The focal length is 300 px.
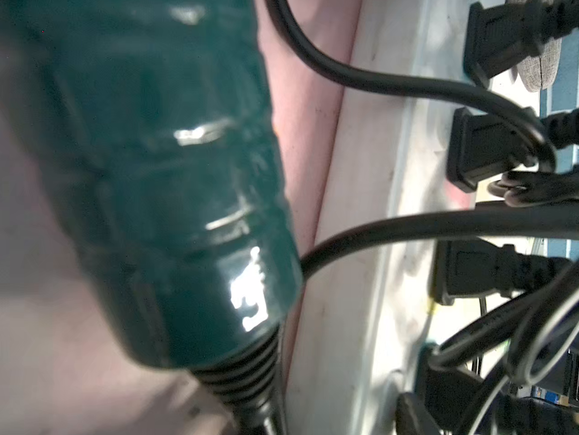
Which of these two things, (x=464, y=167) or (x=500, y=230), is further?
(x=464, y=167)

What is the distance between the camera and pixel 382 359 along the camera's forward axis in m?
0.082

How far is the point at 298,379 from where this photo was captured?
0.088 metres

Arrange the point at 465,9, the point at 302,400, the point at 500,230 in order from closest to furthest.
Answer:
the point at 500,230, the point at 302,400, the point at 465,9

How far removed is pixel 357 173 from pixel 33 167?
0.070 metres

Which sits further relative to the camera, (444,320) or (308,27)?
(444,320)

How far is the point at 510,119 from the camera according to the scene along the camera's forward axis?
3.06 inches

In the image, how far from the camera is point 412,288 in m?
0.092

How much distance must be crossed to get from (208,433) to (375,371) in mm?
46

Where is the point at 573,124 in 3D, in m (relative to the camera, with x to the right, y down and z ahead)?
(0.087, -0.027, 0.081)

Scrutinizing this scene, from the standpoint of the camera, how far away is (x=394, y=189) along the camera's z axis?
8.2 cm

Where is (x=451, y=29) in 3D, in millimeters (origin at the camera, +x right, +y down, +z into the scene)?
(56, -61, 99)

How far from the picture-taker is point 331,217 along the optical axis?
9.4cm

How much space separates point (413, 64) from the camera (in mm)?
86

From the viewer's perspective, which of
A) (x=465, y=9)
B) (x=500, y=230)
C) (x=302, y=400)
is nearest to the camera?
(x=500, y=230)

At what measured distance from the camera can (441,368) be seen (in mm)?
95

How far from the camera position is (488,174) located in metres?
0.103

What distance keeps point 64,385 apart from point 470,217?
8.4cm

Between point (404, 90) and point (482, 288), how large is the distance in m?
0.075

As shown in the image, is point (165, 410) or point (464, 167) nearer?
point (165, 410)

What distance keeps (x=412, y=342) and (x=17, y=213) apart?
0.327ft

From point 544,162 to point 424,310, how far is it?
0.059 meters

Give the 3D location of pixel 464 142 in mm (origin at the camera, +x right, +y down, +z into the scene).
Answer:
(66, -26, 105)
